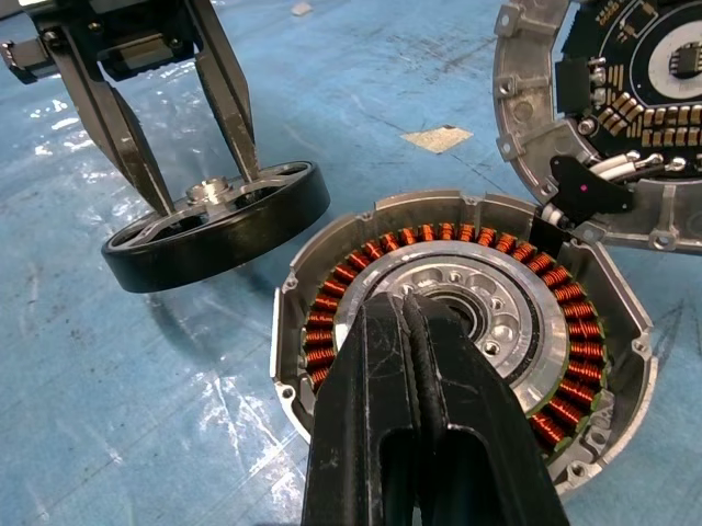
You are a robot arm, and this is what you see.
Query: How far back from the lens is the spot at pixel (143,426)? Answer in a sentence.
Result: The spot at pixel (143,426) lies at roughly 136 mm from the camera.
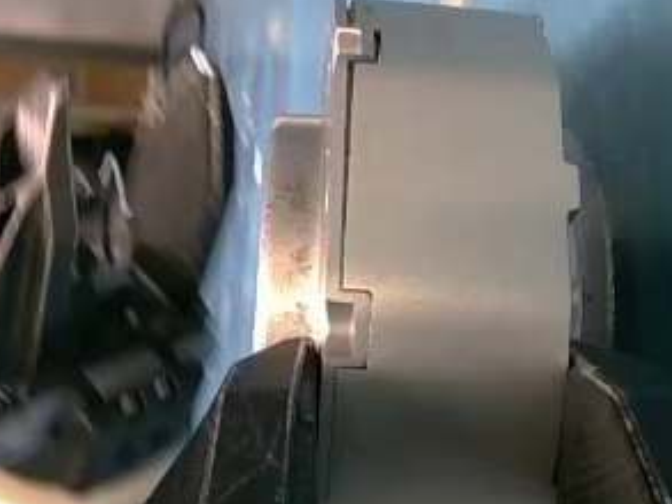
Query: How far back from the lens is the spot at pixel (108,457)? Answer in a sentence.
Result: The spot at pixel (108,457) lies at roughly 216 mm from the camera.
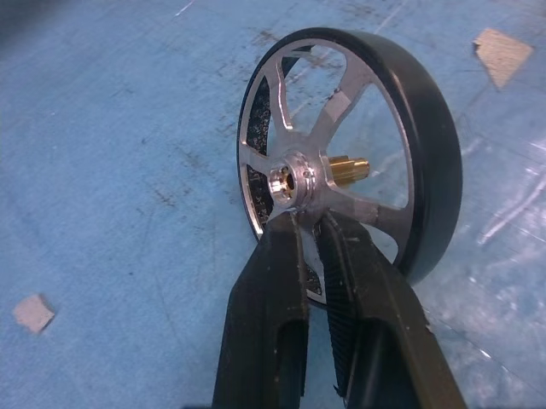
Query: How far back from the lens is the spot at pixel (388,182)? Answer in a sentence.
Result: The spot at pixel (388,182) lies at roughly 142 mm from the camera.
